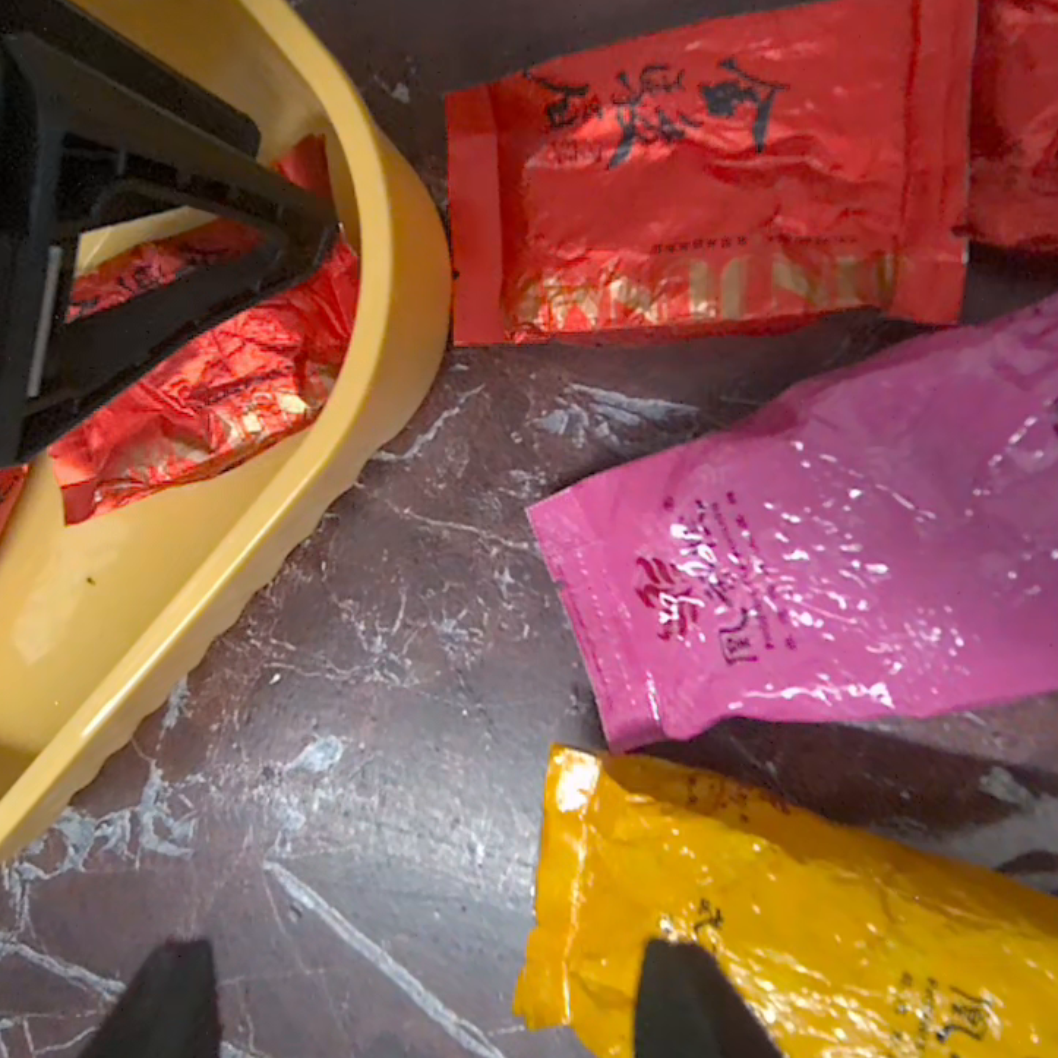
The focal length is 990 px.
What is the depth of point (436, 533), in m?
0.237
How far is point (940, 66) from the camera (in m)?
0.170
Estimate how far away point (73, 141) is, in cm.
14.6
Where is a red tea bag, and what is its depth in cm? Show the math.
Pixel: (713, 177)
Opposite edges: (448, 184), (963, 153)
Size in pixels = √((963 - 448)² + (184 - 153)²) = 516 px
Real size ≈ 10.1 cm
Distance from the camera = focal length × real size / size in pixels = 990 × 10.1 / 516 = 19.4 cm
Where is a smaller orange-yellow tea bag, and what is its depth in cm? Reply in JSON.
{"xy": [1016, 1055], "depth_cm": 16.2}
